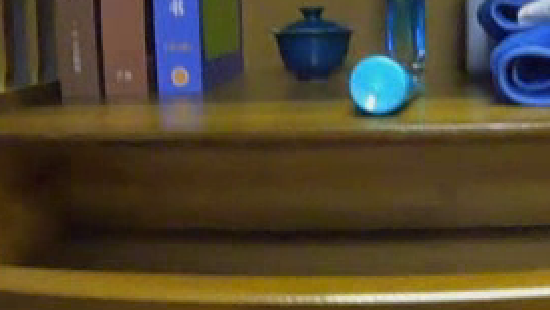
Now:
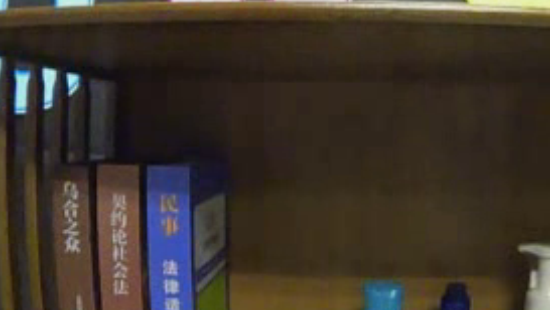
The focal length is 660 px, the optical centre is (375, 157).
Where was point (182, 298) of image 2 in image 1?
out of view
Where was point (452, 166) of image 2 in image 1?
out of view
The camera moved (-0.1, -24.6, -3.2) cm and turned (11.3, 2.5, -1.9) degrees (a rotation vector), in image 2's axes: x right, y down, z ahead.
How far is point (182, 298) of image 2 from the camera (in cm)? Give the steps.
Same point in image 1: out of view, so can't triangulate
Estimated depth ≈ 54.4 cm
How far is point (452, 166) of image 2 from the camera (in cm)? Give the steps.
Same point in image 1: out of view, so can't triangulate
Estimated depth ≈ 71.0 cm
